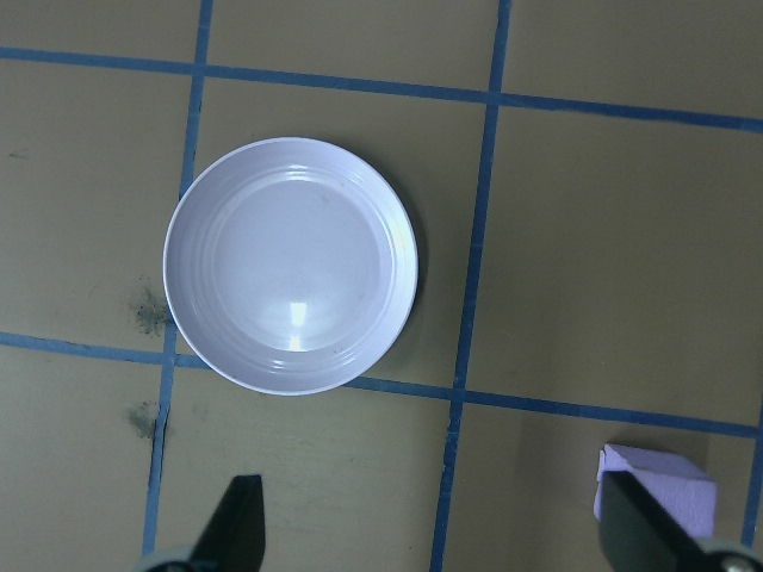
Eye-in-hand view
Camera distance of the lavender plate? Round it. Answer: about 0.45m
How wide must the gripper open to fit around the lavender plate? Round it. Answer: about 0.20m
